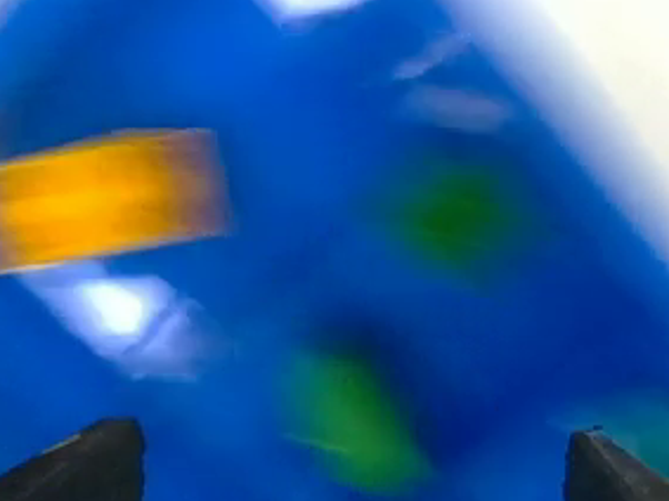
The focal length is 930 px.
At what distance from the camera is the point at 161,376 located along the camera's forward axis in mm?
312

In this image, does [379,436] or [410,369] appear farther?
[410,369]

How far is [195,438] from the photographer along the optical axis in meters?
0.318

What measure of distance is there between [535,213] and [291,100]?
83 millimetres

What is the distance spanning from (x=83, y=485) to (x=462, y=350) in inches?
7.79

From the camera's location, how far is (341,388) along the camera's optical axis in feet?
0.970

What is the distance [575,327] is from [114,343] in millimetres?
152

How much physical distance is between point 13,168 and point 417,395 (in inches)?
5.70

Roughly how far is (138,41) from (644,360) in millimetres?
188

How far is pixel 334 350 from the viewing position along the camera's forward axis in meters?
0.304

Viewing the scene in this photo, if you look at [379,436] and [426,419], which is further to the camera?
[426,419]

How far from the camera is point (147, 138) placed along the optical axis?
27.9cm

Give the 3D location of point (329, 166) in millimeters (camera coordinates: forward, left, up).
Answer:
(293, 1, 25)

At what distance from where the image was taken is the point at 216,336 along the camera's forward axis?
30.8 cm

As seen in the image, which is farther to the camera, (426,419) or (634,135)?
(426,419)

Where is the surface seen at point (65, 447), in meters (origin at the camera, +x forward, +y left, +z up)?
(0.128, 0.037, -0.027)

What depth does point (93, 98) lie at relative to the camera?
291 mm

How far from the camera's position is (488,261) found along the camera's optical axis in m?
0.295

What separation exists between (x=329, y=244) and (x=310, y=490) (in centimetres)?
8.9

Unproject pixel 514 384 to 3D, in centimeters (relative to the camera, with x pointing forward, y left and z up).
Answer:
(30.7, -6.0, -4.5)

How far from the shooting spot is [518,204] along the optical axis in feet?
0.948
